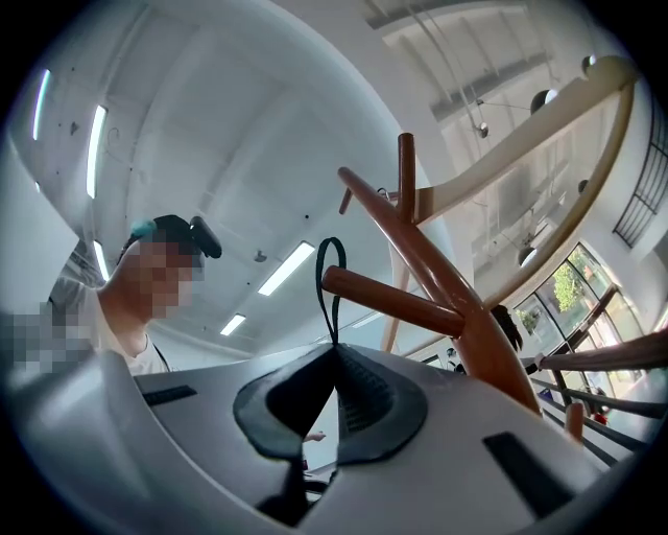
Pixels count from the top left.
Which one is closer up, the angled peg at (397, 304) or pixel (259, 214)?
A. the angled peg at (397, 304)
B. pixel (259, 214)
A. the angled peg at (397, 304)
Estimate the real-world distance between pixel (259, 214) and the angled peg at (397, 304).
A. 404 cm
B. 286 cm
B. 286 cm
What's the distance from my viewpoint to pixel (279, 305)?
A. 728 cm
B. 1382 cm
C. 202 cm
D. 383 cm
D. 383 cm
